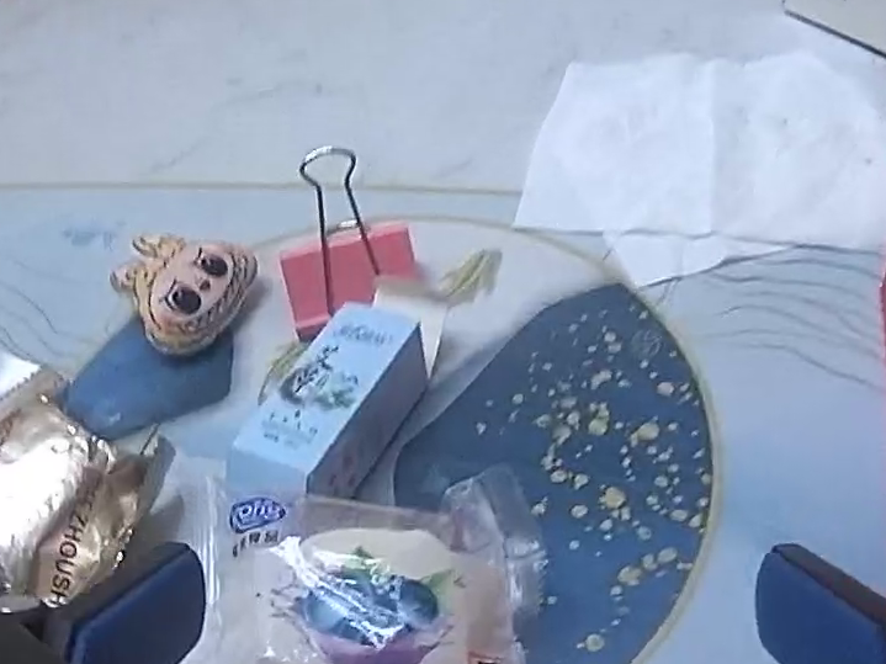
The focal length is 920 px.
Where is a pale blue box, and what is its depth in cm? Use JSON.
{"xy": [316, 435], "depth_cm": 27.2}
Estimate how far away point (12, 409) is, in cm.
27.5
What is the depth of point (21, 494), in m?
0.251
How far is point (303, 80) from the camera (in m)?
0.505
